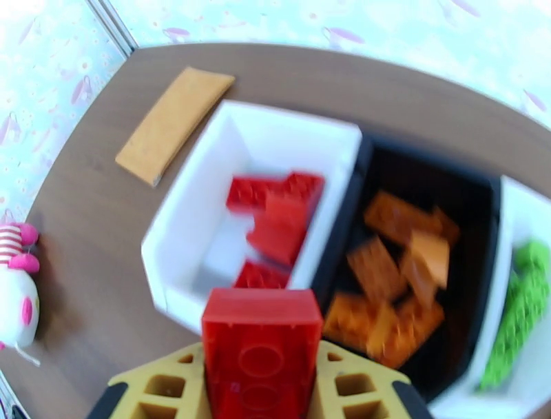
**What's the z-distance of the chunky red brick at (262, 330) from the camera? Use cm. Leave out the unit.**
6.5

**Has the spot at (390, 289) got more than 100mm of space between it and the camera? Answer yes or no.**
Yes.

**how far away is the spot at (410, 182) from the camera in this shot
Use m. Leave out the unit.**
0.206

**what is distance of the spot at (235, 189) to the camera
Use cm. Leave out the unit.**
26.2

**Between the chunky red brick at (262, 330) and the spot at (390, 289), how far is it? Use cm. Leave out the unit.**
16.8

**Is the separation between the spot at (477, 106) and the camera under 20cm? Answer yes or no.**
No.

